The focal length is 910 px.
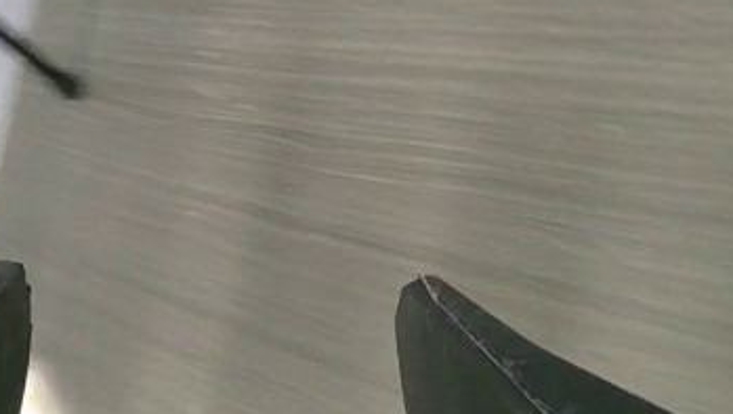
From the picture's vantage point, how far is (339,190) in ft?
1.593

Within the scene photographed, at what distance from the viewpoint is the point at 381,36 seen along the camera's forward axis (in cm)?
48.3

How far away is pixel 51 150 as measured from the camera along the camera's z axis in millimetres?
672

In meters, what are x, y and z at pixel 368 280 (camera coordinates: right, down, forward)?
(-0.001, 0.037, 0.465)

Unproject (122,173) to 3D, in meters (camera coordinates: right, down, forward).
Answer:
(-0.169, -0.023, 0.610)

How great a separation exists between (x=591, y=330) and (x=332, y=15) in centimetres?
22.5

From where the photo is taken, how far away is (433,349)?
0.406 ft

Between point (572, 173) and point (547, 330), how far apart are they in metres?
0.068

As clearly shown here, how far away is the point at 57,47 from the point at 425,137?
0.370 meters

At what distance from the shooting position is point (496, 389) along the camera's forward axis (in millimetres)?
98

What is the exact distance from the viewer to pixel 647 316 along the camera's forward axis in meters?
0.376

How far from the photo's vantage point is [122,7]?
0.641m

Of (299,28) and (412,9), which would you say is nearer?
(412,9)

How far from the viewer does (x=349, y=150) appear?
1.593 ft

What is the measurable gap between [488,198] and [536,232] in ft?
0.096

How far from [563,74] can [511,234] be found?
0.242 feet

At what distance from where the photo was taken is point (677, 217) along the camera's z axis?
0.375 m

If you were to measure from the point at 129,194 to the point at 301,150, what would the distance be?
15.8 centimetres

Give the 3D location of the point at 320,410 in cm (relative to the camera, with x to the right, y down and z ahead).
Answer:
(-2.5, 10.4, 47.1)
